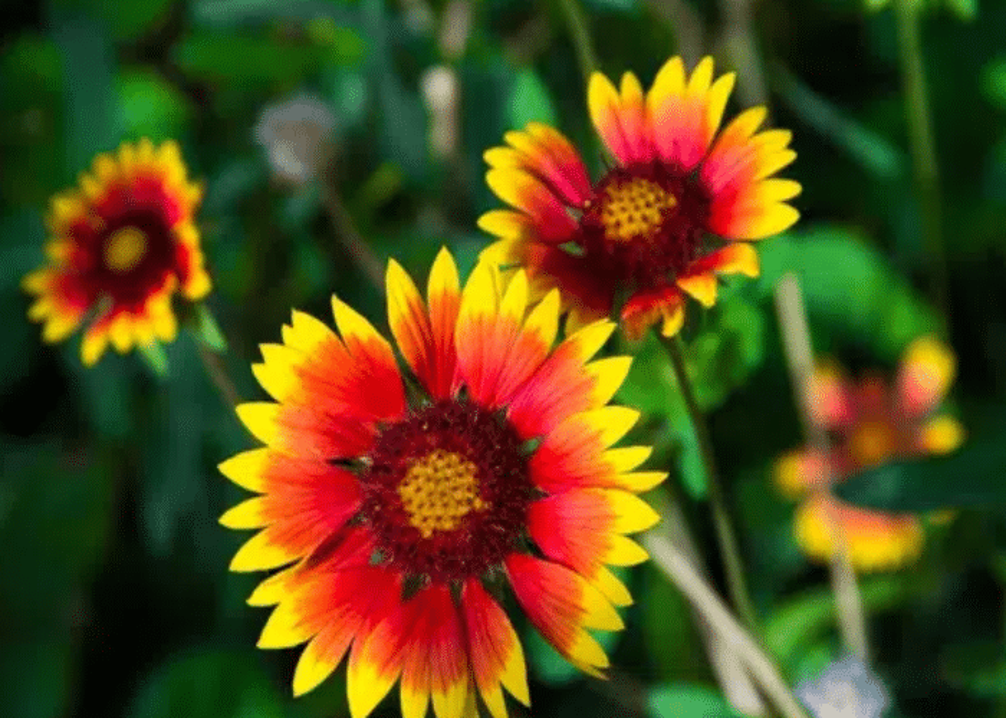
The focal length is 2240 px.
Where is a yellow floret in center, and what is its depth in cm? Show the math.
Pixel: (440, 491)
Endpoints: (414, 526), (466, 458)
Size in the image = √((466 − 414)² + (526 − 458)²) = 86 px
Real size ≈ 1.4 cm
Depth = focal length × real size / size in the image = 2240 × 1.4 / 86 = 36.5 cm
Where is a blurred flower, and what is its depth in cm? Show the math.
Pixel: (643, 198)
Endpoints: (487, 250), (792, 152)
Size in the image = √((792 − 487)² + (250 − 152)²) = 320 px
Real size ≈ 5.2 cm
Depth = focal length × real size / size in the image = 2240 × 5.2 / 320 = 36.4 cm
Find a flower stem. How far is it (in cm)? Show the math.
Pixel: (822, 447)
Endpoints: (782, 277), (860, 659)
Size in the image = √((860 − 782)² + (659 − 277)²) = 390 px
Real size ≈ 8.4 cm
Depth = focal length × real size / size in the image = 2240 × 8.4 / 390 = 48.2 cm
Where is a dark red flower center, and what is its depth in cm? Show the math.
Pixel: (447, 490)
Endpoints: (423, 573), (473, 404)
Size in the image = √((473 − 423)² + (573 − 404)²) = 176 px
Real size ≈ 2.9 cm
Depth = focal length × real size / size in the image = 2240 × 2.9 / 176 = 36.9 cm
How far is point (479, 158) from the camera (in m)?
0.536
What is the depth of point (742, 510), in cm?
53.3
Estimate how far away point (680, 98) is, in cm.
36.9
